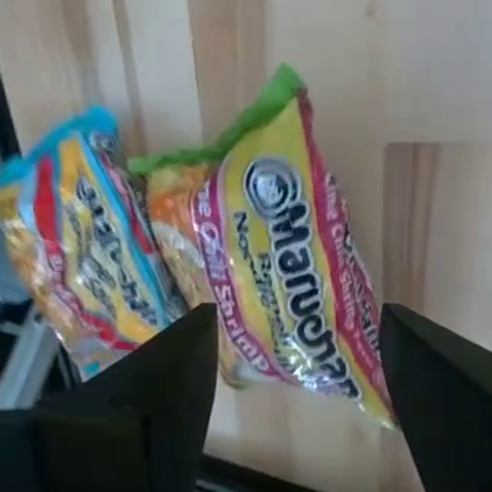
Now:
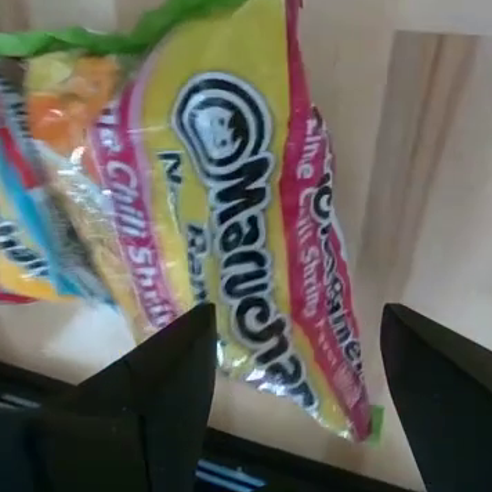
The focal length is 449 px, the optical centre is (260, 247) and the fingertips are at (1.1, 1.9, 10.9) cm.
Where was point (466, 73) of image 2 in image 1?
[435, 170]
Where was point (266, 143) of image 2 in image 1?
[299, 192]
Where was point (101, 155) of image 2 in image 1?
[197, 220]
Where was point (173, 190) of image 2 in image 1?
[243, 237]
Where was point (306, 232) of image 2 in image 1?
[340, 259]
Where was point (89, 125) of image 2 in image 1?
[190, 202]
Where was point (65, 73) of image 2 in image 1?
[173, 177]
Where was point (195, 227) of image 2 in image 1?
[262, 254]
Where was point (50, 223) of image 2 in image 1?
[160, 279]
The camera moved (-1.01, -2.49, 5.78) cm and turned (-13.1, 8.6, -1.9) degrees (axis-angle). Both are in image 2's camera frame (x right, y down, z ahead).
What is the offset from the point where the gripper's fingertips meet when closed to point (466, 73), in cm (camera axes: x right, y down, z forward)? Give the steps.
Match in image 1: (435, 170)
Lens distortion: small
With the camera's turn undone = (435, 170) rotated by (13.1, -8.6, 1.9) degrees = (374, 69)
Shift in x = 374 − 466 = -92 px
Pixels from centre = 374 − 260 = 114 px
Depth = (focal length × move right − pixels from centre × move ahead) ÷ shift = (449 × (-1.01) − 114 × 5.78) ÷ (-92) = (-453.49 − 658.92) ÷ (-92) = -1112.41 ÷ (-92) = 12.1 cm
Right of the camera = (x − centre x) × depth ÷ focal length = (466 − 260) × 12.1 ÷ 449 = 5.6 cm
Down from the camera = (y − centre y) × depth ÷ focal length = (73 − 247) × 12.1 ÷ 449 = -4.7 cm
Offset = (right, down, depth) − fingertips = (5.6, -4.7, 12.1) − (1.1, 1.9, 10.9) = (4.5, -6.6, 1.2) cm
Between the fingers? no
